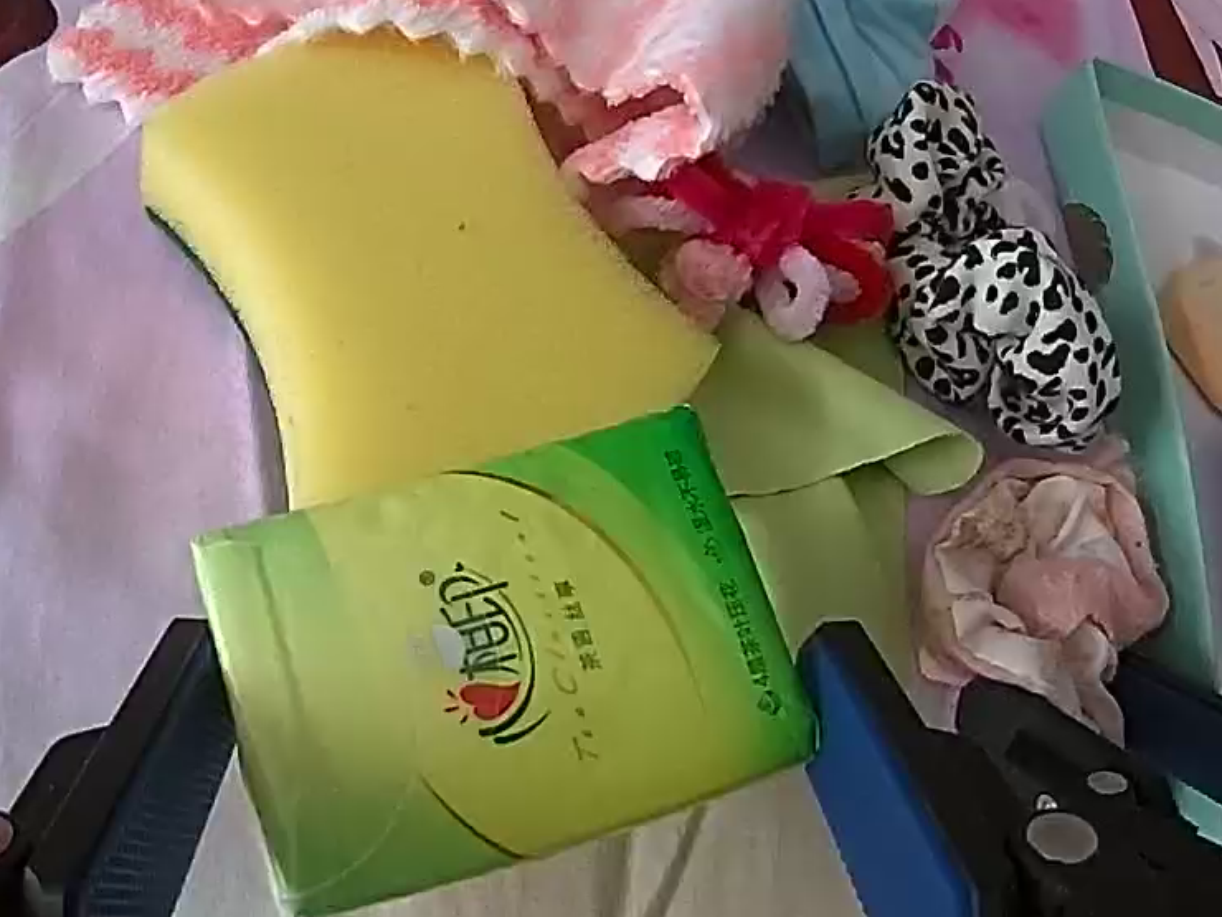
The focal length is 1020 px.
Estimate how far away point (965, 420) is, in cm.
21.6
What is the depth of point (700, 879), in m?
0.162
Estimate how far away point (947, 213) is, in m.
0.213
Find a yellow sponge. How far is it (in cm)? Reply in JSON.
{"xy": [433, 309], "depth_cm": 16.2}
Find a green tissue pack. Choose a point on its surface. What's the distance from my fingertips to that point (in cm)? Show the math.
Where the fingertips would meet: pixel (505, 642), depth ~ 13.1 cm
Green tissue pack: pixel (534, 653), depth ~ 10.6 cm
Forward = object depth - fingertip depth = 10.6 - 13.1 = -2.5 cm
Right of the fingertips ~ 0.3 cm
Down from the fingertips ~ -0.5 cm
Distance = sqrt(forward**2 + right**2 + down**2) = sqrt((-2.5)**2 + 0.3**2 + (-0.5)**2) = 2.6 cm
